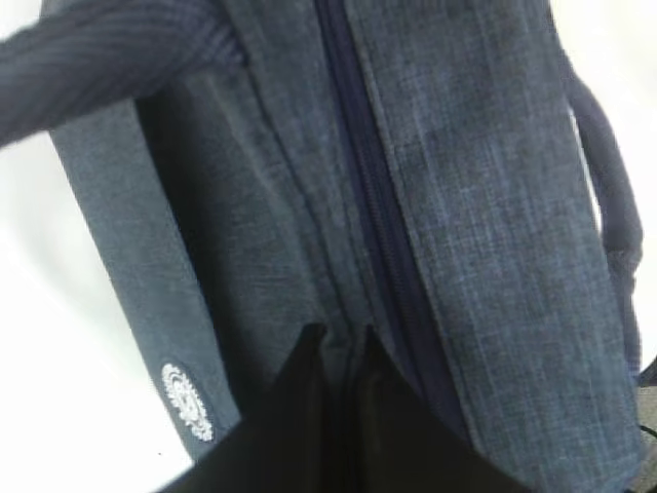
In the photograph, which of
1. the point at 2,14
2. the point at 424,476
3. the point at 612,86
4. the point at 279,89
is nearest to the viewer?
the point at 424,476

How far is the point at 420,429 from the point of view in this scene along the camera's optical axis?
0.076 metres

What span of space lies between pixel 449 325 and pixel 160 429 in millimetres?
210

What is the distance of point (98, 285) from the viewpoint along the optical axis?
0.255 metres

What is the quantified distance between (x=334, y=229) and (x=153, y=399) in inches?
8.10

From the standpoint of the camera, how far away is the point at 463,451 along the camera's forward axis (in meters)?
0.071

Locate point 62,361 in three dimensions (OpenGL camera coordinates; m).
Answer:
(-0.132, -0.065, -0.252)

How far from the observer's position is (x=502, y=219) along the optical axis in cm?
11.4

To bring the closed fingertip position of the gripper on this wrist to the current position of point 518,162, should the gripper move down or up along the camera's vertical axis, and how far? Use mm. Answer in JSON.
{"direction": "up", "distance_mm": 47}

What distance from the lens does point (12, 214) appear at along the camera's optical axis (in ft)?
0.794

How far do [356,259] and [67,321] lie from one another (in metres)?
0.203

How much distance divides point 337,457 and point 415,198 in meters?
0.054

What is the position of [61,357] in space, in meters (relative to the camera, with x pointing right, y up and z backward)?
(-0.132, -0.063, -0.251)

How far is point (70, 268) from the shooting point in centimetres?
25.1

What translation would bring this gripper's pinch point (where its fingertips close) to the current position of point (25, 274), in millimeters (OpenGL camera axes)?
(-148, 10, -124)

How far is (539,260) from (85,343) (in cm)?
22.5

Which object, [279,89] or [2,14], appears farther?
[2,14]

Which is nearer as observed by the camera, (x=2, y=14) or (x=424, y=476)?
(x=424, y=476)

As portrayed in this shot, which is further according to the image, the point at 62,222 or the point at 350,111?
the point at 62,222

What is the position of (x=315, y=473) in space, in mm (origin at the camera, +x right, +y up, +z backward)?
(-2, -31, -66)

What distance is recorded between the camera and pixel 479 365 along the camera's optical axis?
0.118m

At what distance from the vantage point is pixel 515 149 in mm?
111

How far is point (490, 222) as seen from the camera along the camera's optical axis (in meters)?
0.113

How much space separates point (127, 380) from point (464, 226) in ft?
0.707

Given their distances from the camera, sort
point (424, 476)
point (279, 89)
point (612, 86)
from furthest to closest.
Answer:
1. point (612, 86)
2. point (279, 89)
3. point (424, 476)

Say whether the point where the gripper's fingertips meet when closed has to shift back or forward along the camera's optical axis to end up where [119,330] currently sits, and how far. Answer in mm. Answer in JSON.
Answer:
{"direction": "forward", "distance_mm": 139}

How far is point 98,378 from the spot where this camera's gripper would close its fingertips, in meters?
0.186
